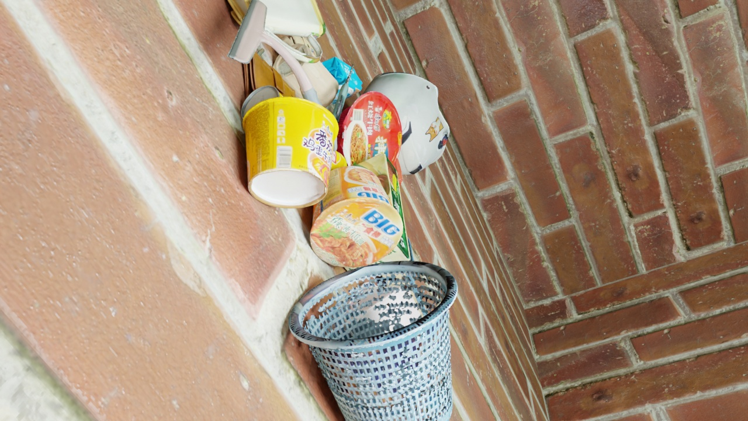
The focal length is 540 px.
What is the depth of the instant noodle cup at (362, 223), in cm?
89.4
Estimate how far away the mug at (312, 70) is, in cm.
102.1
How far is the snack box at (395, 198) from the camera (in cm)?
102.2
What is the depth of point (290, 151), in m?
0.703
